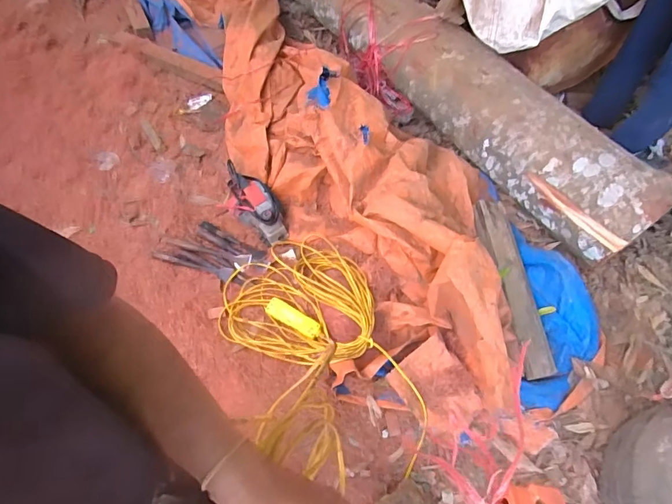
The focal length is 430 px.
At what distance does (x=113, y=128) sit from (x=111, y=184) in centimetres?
40.6

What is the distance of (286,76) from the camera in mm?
1998

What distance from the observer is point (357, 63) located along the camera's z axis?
6.853 feet

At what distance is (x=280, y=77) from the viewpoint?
6.542 feet

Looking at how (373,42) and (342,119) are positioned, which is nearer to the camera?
(342,119)

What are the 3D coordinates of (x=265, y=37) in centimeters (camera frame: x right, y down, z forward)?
(-35.2, -106.8, 214.2)

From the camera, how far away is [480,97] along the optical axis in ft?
5.510

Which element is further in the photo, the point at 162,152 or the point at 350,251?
the point at 162,152

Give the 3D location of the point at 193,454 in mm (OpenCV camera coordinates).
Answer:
(-91, 129, 276)

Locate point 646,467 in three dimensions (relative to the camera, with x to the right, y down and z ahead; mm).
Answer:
(812, 565, 1127)

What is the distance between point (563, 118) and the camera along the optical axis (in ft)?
5.249

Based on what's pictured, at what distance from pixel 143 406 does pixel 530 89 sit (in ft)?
6.071

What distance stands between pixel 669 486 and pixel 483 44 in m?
1.598

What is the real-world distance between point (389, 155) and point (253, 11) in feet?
4.235

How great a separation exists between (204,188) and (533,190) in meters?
1.293

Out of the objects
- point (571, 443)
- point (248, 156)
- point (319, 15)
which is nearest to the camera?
point (571, 443)

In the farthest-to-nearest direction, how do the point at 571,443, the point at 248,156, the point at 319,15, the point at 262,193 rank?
the point at 319,15 > the point at 248,156 > the point at 262,193 > the point at 571,443

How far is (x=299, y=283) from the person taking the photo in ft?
4.821

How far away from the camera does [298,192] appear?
5.694 ft

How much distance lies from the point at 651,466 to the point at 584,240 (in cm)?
71.5

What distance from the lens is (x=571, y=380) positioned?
140.5 centimetres

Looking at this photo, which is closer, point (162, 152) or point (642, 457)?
point (642, 457)

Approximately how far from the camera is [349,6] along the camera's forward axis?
205.2cm
